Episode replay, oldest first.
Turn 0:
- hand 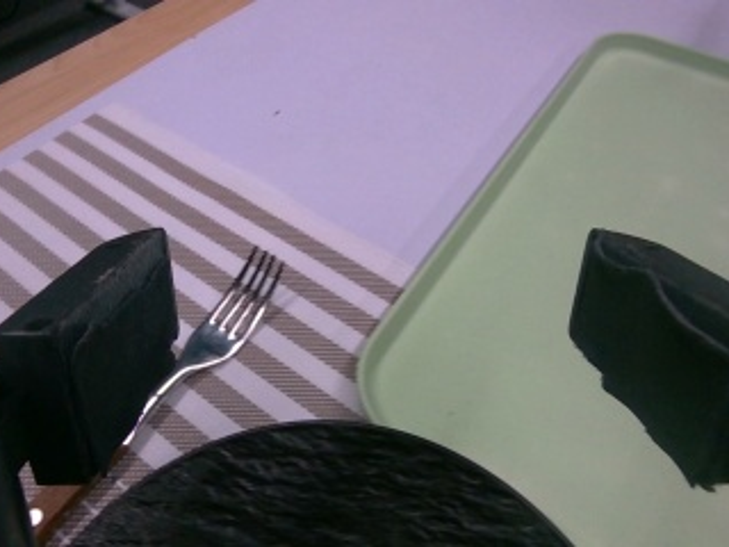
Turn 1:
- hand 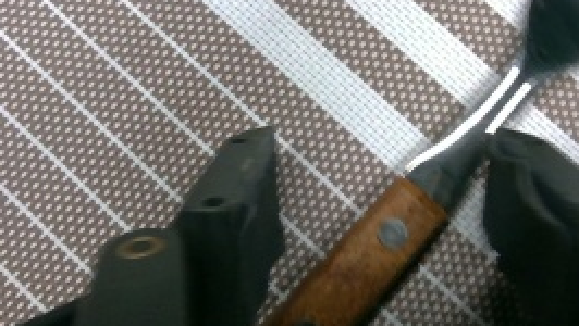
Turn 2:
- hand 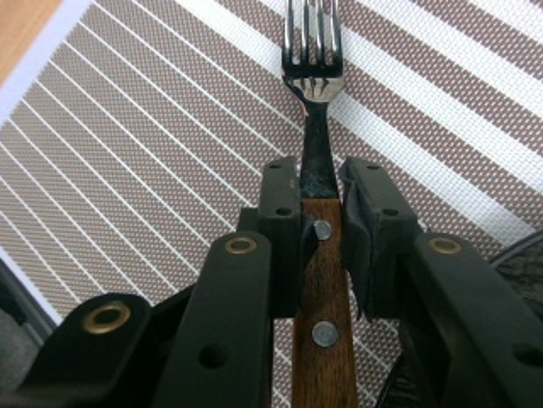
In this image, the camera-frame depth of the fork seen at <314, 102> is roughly 14.7 centimetres.
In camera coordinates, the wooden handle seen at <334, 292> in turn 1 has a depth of 9.7 centimetres.
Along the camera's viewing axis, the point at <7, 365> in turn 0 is 6.2 centimetres out.
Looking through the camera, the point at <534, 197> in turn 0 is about 29.7 centimetres away.
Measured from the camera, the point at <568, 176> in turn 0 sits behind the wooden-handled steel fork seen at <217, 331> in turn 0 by 7.3 centimetres.
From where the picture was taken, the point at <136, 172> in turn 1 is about 11.5 centimetres away.
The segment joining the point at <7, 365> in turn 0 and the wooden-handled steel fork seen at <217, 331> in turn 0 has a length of 17.6 centimetres.
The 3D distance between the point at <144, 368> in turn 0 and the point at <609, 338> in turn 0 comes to 8.0 centimetres.
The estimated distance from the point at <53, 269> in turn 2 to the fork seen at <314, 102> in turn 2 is 15.2 centimetres.
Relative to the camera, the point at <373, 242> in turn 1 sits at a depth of 9.7 centimetres.
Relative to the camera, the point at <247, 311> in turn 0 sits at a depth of 24.4 centimetres.
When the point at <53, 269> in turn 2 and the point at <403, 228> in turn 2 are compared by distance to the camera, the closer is the point at <403, 228> in turn 2.
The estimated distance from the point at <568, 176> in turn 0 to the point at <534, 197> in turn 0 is 3.1 centimetres.
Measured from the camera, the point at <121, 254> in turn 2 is 17.9 centimetres away.
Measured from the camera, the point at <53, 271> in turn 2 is 19.0 centimetres away.
